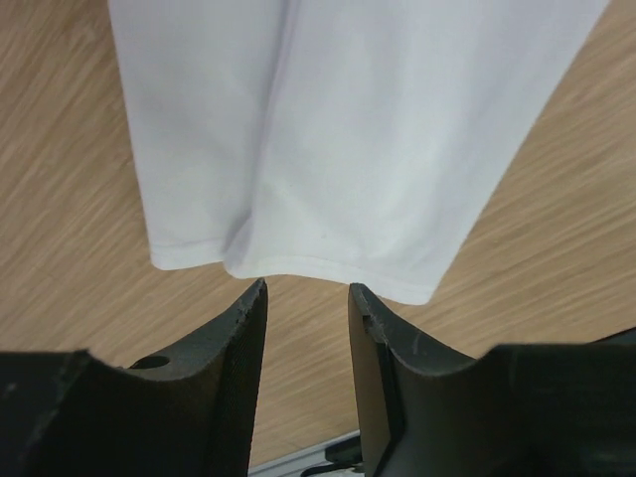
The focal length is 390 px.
Are my finger tips less than 200 mm off from the white t-shirt @ (330, 139)? (Y/N)
Y
